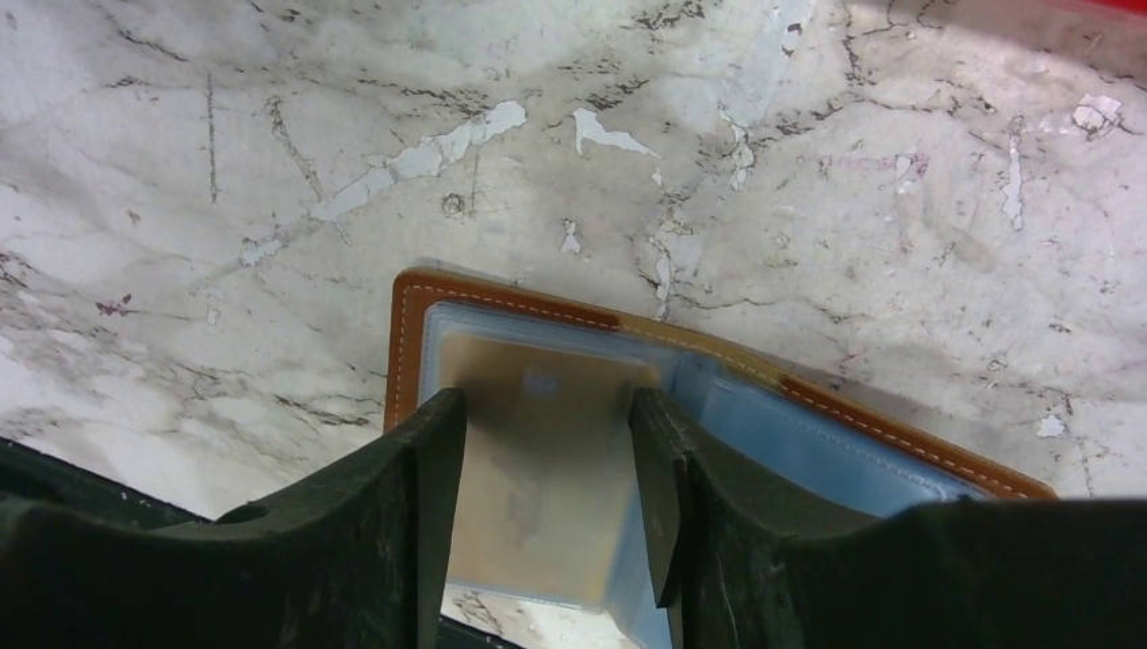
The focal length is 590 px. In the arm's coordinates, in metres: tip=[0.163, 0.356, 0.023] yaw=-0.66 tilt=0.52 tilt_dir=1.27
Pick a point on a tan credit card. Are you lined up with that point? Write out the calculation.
Tan credit card: at (547, 486)
Spot straight below the gripper: (551, 400)
Error right in the image: about -0.002 m
Error up in the image: about -0.027 m
Image right, in the arm's axes = (cos(yaw), sin(yaw)) = (cos(-0.66), sin(-0.66)) = (0.790, -0.613)
Image up, in the arm's axes = (-sin(yaw), cos(yaw)) = (0.613, 0.790)
Move = error right * image right + error up * image up = -0.002 * (0.790, -0.613) + (-0.027) * (0.613, 0.790) = (-0.018, -0.020) m
Target = tip + move = (0.163, 0.356) + (-0.018, -0.020) = (0.145, 0.336) m
Distance to move = sqrt((-0.018)^2 + (-0.020)^2) = 0.027 m
Lined up (within 0.02 m)? 0.027 >= 0.02, so no
